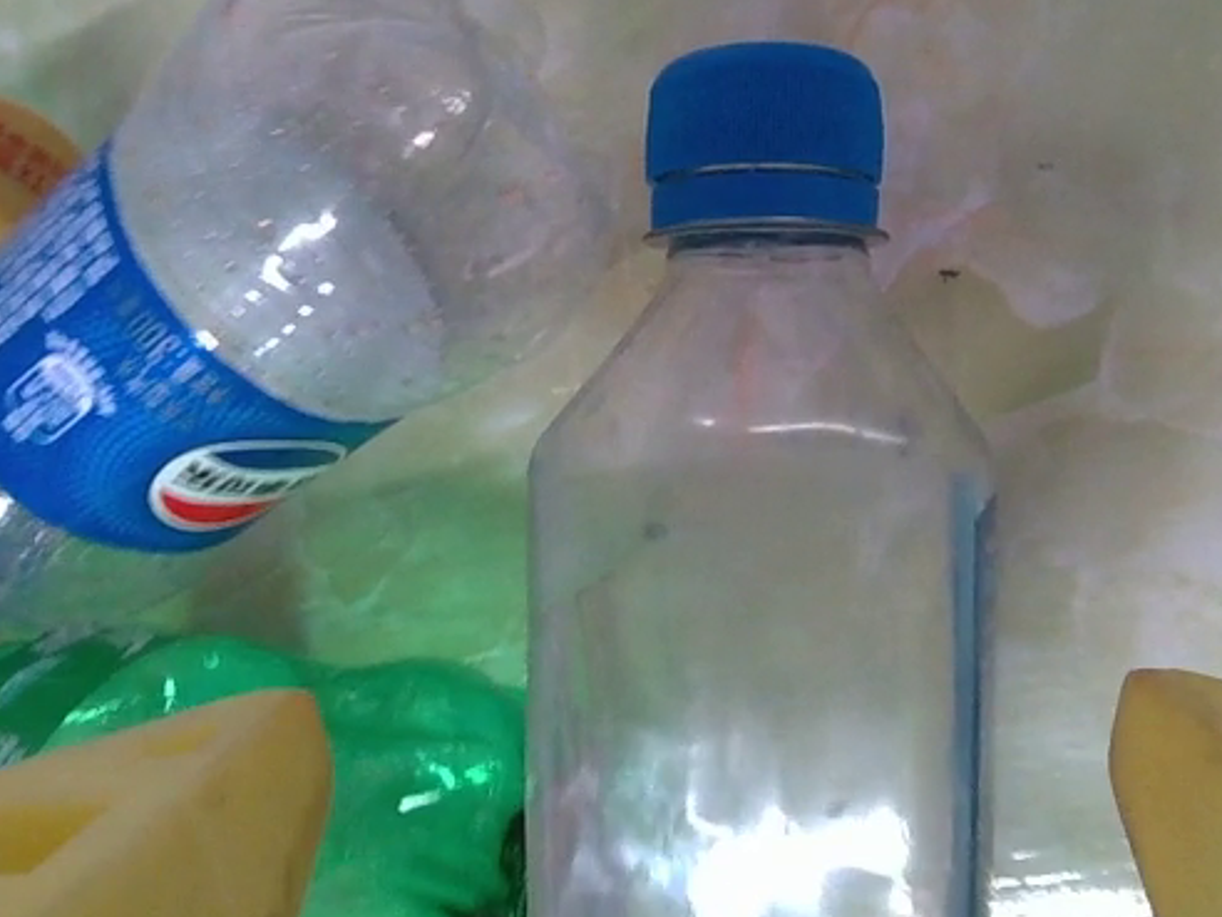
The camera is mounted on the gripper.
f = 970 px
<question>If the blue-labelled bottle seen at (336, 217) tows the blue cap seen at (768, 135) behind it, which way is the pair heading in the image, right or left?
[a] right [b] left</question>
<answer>b</answer>
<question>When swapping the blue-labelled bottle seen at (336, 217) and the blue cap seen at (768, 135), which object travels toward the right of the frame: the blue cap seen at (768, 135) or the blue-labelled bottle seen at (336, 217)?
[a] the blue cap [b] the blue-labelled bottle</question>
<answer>b</answer>
